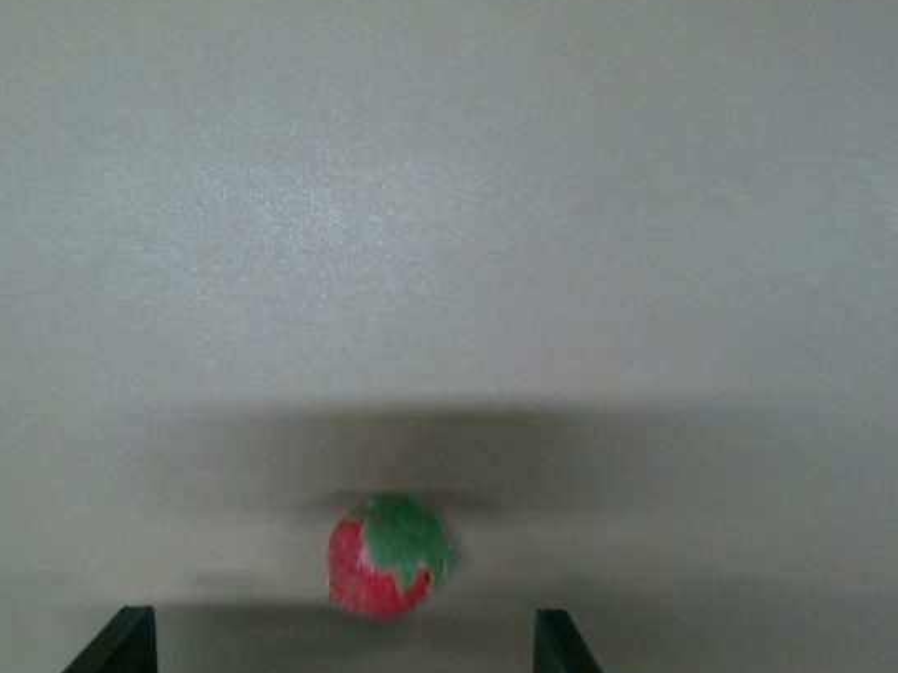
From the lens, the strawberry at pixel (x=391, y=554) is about 15.9 cm away.
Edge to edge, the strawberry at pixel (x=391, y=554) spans 3.4 cm.
